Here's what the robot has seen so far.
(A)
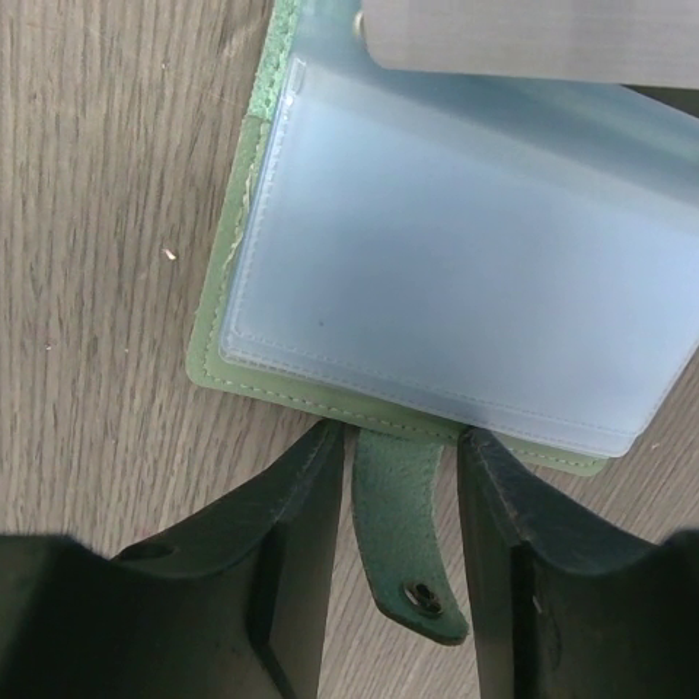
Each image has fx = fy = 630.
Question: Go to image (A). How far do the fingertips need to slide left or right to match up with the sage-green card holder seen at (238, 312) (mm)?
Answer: Left by 30 millimeters.

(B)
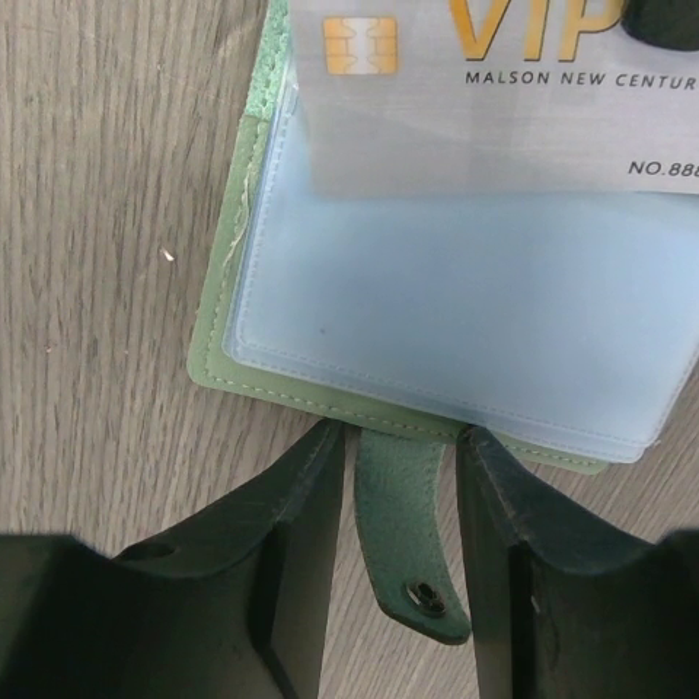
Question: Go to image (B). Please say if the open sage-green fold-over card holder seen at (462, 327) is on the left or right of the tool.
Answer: Right.

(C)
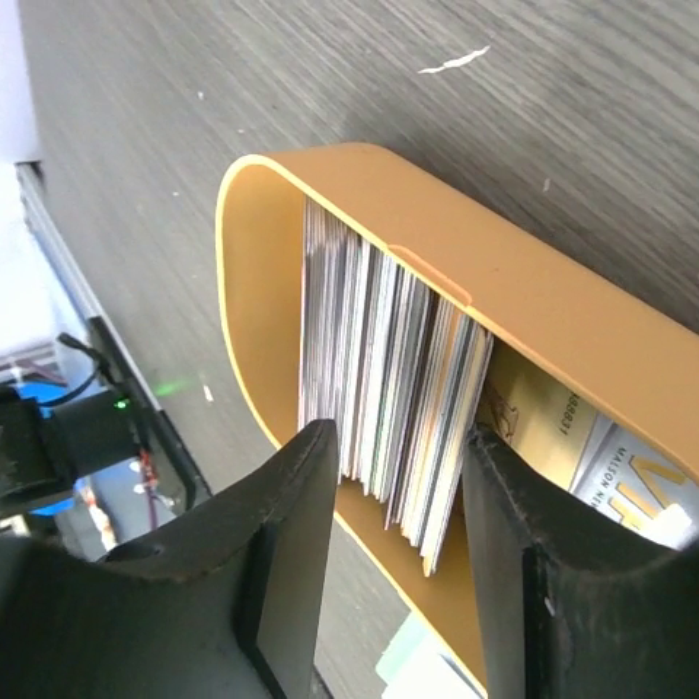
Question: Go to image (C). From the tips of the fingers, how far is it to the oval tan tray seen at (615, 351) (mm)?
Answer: 57 millimeters.

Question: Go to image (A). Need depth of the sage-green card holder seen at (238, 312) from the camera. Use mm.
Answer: 120 millimeters.

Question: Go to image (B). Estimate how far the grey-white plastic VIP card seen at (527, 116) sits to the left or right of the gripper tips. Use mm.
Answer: Right by 23 millimeters.

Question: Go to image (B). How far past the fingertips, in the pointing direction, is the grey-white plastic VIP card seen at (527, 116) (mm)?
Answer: 16 millimeters.

